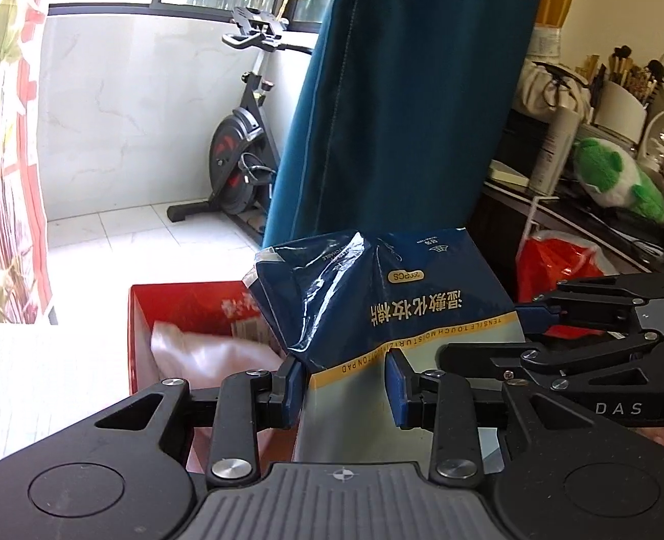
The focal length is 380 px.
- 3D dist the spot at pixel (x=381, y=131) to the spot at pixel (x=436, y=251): 31.2 cm.
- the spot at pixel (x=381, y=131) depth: 45.6 cm.
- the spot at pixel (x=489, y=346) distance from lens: 17.1 cm.
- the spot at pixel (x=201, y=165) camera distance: 193.7 cm.
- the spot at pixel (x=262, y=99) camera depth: 149.5 cm.
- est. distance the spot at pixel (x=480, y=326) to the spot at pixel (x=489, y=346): 1.6 cm.
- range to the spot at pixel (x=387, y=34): 38.4 cm.
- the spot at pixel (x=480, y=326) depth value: 18.5 cm.
